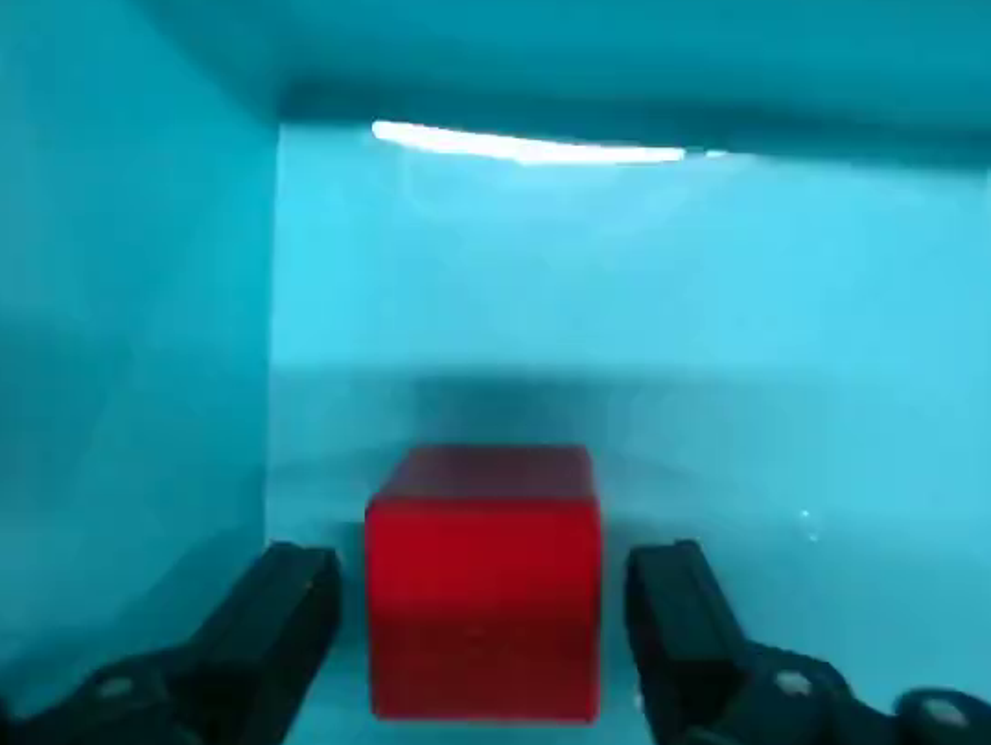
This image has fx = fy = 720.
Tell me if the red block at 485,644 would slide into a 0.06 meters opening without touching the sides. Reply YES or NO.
YES
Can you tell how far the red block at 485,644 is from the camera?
~14.8 centimeters
